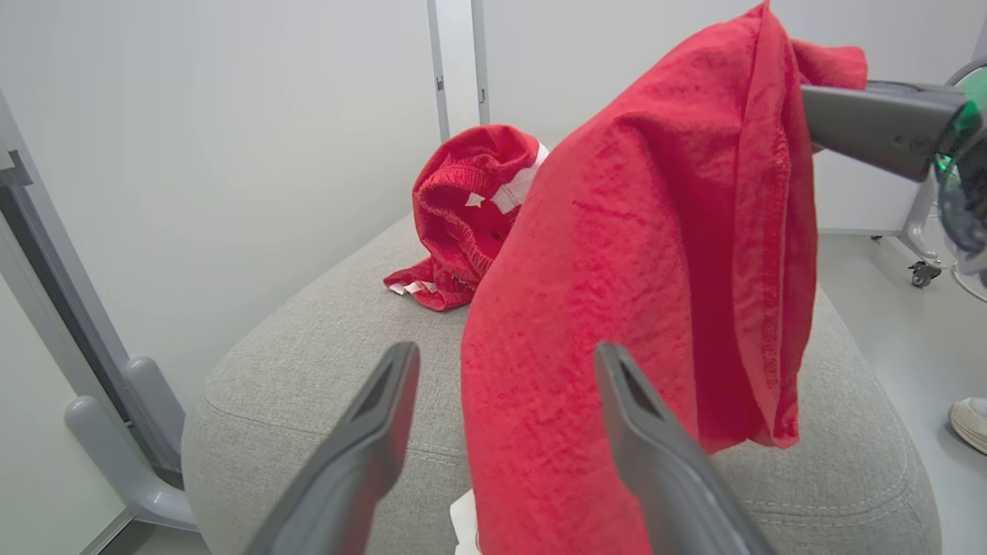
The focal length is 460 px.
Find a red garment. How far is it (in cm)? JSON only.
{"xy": [655, 261], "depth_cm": 16.6}
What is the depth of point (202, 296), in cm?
65.1
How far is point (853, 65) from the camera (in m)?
0.153
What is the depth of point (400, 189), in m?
1.183
